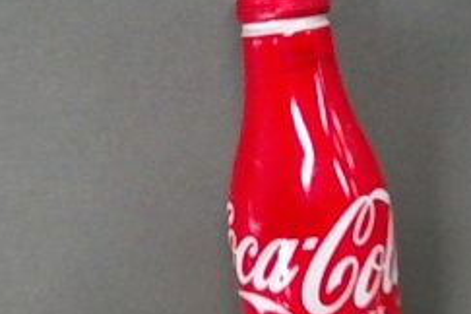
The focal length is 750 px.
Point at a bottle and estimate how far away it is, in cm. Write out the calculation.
Pixel: (311, 233)
Edges: (234, 264), (393, 243)
Span in pixels = sqrt((393 - 234)**2 + (264 - 243)**2) = 160 px
Real span ~ 4.5 cm
Depth = focal length * real span / span in pixels = 750 * 4.5 / 160 = 21.1 cm
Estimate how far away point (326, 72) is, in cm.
20.3
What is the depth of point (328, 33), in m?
0.206
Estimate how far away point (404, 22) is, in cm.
25.1
